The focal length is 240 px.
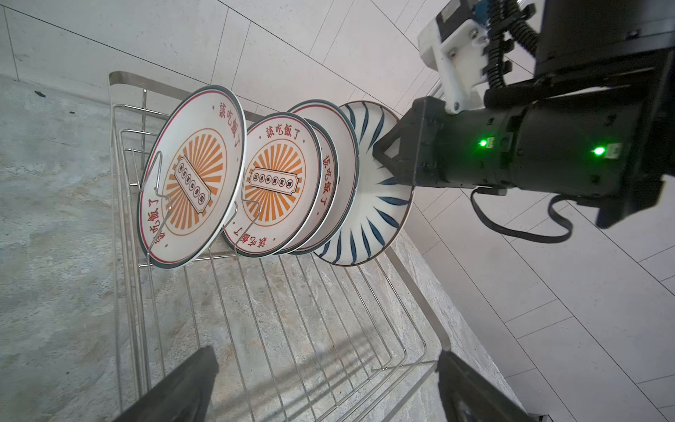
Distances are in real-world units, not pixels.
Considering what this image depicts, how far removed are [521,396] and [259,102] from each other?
87.7cm

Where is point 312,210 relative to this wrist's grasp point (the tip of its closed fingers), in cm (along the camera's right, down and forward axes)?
(-1.5, -6.6, 16.4)

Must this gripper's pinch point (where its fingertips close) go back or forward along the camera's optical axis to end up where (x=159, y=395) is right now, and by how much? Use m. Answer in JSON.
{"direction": "back", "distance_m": 0.032}

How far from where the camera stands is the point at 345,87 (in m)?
0.570

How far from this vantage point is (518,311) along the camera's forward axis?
56.4cm

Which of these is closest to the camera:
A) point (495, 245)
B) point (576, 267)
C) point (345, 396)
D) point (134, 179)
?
point (345, 396)

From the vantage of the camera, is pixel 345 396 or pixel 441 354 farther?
pixel 345 396

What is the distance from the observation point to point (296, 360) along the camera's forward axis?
290mm

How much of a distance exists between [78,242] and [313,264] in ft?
0.942

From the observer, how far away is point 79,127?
0.323m

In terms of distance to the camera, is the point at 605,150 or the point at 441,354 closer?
the point at 441,354

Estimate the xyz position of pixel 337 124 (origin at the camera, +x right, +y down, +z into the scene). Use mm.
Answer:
(15, -119, 298)

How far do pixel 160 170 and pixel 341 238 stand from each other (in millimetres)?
236

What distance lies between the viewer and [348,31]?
1.566 ft

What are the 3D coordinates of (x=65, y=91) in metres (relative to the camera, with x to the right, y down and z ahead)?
(-0.400, -0.195, 0.362)

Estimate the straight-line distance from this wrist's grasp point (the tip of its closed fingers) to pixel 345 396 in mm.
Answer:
245

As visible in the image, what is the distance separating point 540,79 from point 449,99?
66 mm

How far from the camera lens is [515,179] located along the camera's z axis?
0.163 meters

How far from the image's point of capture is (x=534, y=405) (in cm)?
53.9

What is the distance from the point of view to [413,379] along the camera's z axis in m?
0.374

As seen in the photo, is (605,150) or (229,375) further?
(229,375)

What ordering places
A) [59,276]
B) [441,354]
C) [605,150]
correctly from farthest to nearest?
1. [59,276]
2. [605,150]
3. [441,354]

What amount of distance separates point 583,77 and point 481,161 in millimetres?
61

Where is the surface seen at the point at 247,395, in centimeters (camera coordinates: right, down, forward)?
(-8.0, 16.2, 24.1)

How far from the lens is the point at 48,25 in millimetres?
312

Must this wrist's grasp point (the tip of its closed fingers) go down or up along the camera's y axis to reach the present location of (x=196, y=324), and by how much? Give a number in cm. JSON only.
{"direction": "down", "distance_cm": 5.0}

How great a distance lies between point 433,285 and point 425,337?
0.572 ft
